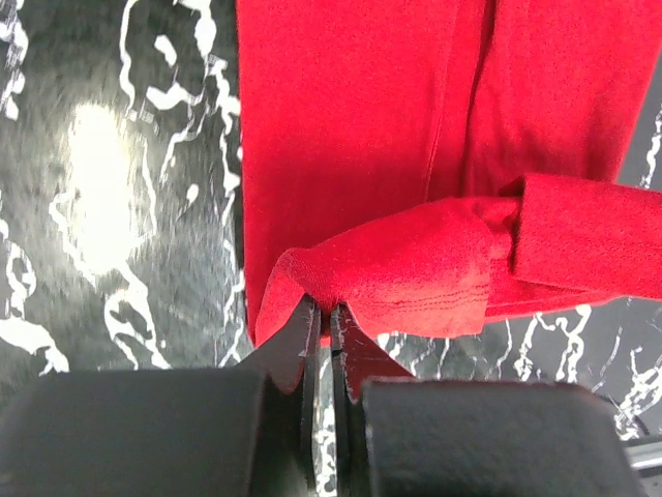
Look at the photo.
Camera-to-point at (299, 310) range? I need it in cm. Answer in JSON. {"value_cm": 12.4}
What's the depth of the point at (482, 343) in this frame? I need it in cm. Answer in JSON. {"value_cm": 31.5}
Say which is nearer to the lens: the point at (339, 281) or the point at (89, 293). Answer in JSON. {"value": "point at (339, 281)"}
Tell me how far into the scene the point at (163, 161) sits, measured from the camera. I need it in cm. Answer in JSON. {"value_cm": 20.3}
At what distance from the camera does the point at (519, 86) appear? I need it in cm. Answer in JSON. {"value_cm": 23.3}
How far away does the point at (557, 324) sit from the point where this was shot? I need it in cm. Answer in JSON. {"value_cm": 32.9}
